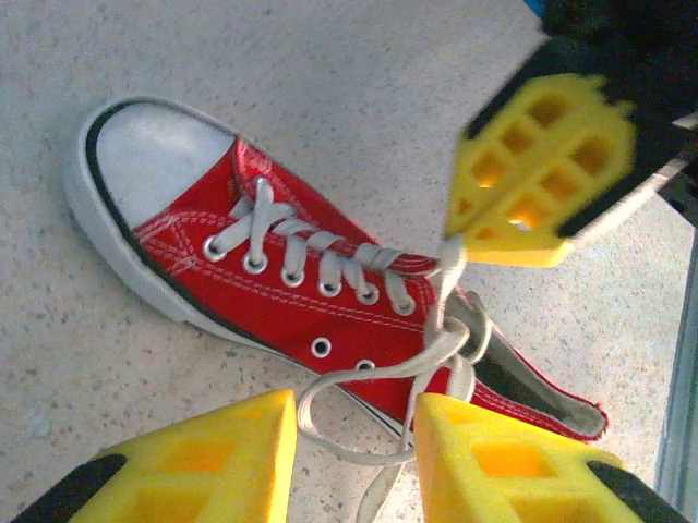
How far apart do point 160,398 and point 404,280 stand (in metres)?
0.11

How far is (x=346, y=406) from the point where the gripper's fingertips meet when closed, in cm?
11.8

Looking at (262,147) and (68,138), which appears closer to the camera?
(68,138)

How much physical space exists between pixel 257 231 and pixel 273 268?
0.02 meters

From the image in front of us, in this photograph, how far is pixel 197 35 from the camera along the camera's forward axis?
26.0 centimetres

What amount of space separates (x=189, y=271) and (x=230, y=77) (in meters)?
0.15

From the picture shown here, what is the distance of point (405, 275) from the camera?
168 millimetres

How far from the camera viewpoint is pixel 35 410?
15.1 centimetres

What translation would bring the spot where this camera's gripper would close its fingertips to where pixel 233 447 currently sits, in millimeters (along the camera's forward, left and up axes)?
(-24, 20, 4)

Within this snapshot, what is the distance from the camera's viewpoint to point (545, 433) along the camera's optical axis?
7.2 centimetres

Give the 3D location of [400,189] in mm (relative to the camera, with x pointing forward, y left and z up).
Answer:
(288, -35, 49)

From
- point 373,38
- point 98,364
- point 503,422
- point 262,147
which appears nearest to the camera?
point 503,422

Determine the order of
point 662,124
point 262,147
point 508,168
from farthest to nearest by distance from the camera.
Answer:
point 262,147 > point 508,168 > point 662,124

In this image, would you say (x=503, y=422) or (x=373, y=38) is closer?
(x=503, y=422)

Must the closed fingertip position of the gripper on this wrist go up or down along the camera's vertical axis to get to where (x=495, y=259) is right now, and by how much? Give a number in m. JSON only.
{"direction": "up", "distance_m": 0.035}

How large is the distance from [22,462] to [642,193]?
0.702 ft

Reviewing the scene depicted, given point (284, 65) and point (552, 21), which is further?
point (284, 65)

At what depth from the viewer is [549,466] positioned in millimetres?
62

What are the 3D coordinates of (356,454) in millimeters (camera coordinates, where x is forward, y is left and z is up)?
(183, -3, -84)

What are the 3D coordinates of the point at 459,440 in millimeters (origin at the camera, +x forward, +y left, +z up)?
(69, -18, -29)

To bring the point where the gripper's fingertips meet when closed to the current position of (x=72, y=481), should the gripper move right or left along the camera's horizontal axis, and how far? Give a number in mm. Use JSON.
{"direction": "left", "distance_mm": 40}

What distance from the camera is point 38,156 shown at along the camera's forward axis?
0.615 feet

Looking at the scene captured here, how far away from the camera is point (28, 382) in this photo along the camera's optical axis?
0.15 meters

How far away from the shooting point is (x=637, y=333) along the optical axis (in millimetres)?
347

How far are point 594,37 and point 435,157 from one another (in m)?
0.20

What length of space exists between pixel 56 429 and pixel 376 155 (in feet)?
0.75

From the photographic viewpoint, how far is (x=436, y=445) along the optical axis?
2.71 inches
